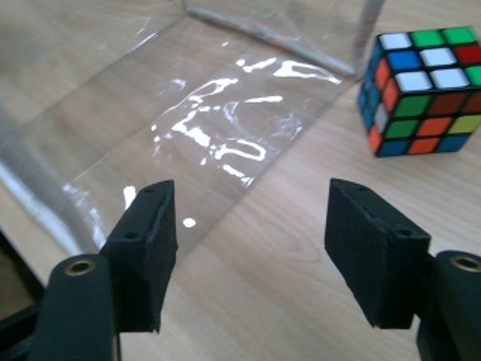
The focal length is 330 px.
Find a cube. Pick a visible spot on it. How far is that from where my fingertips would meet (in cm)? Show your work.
Where the fingertips would meet: at (249, 199), depth ≈ 11.2 cm
Cube: at (435, 83), depth ≈ 17.9 cm
Ahead = object depth − fingertip depth = 17.9 − 11.2 = 6.7 cm
Right of the fingertips ≈ 10.8 cm
Down from the fingertips ≈ -6.0 cm
Straight-line distance = √(ahead² + right² + down²) = √(6.7² + 10.8² + (-6.0)²) = 14.1 cm
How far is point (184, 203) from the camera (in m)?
0.223
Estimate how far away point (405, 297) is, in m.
0.072
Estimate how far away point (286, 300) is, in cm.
18.1
